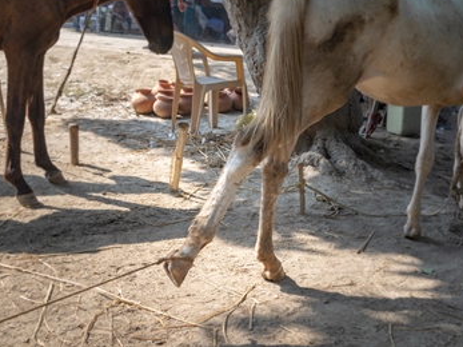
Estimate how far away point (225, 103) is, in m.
8.188
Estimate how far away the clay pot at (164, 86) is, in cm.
806.2
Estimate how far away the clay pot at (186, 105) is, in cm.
771.9
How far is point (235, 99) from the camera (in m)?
8.383
